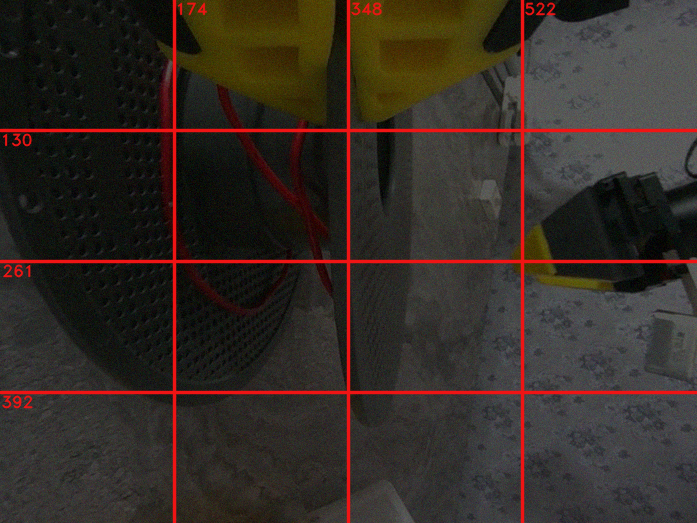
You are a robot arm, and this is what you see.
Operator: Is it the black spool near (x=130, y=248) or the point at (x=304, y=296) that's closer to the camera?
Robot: the black spool near (x=130, y=248)
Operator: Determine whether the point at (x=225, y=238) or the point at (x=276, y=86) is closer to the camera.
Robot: the point at (x=276, y=86)
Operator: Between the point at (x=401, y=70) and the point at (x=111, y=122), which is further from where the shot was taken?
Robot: the point at (x=111, y=122)
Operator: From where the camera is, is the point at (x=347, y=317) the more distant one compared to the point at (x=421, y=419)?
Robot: no
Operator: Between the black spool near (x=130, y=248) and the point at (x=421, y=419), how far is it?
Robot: 42.2 centimetres
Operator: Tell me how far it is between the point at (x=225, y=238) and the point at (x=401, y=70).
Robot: 13.2 centimetres
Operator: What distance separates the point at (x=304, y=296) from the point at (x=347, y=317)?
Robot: 20.2 centimetres
